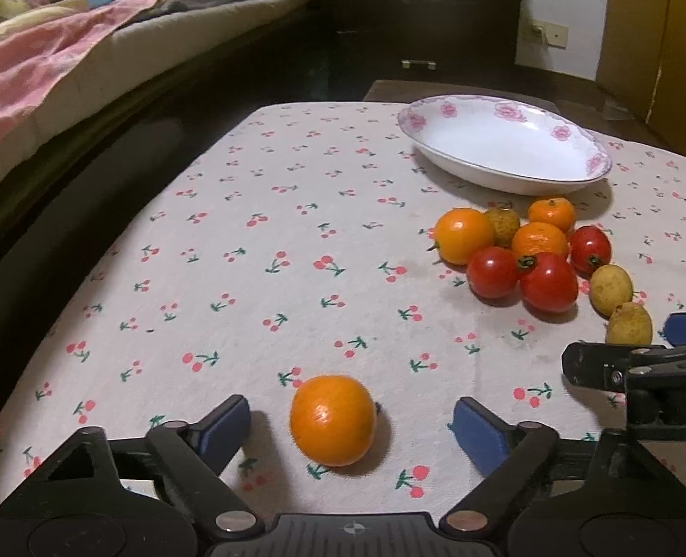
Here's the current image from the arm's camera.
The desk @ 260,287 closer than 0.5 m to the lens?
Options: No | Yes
Yes
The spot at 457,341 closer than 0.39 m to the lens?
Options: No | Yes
Yes
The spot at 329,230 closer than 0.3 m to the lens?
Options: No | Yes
Yes
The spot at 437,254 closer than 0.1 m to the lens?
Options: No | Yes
No
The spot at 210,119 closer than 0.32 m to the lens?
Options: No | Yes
No
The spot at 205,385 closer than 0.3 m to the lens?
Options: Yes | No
Yes
